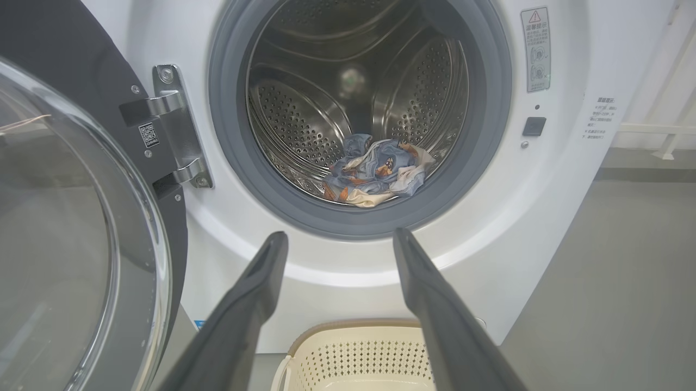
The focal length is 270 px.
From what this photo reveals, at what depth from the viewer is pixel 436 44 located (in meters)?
0.56

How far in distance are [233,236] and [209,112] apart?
17.0 centimetres

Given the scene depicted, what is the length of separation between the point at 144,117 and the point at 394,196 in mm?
328

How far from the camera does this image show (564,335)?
0.55 meters

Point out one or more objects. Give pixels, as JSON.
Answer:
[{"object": "rubber ring", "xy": [359, 222]}]

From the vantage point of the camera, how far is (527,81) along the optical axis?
0.28m

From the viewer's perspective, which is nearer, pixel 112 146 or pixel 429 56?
pixel 112 146

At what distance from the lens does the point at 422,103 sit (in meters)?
0.62

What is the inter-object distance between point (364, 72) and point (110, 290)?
0.54 m

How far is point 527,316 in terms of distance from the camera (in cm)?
58.5

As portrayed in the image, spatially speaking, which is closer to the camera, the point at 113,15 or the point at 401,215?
the point at 113,15

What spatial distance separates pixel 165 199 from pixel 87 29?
0.15 meters

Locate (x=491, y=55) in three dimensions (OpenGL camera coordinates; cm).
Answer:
(14.4, 13.2, -26.0)

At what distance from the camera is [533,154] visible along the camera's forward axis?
31.6cm

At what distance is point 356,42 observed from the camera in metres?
0.54

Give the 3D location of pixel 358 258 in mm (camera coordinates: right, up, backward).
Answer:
(17, -105, -400)

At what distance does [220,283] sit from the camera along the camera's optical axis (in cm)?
39.2
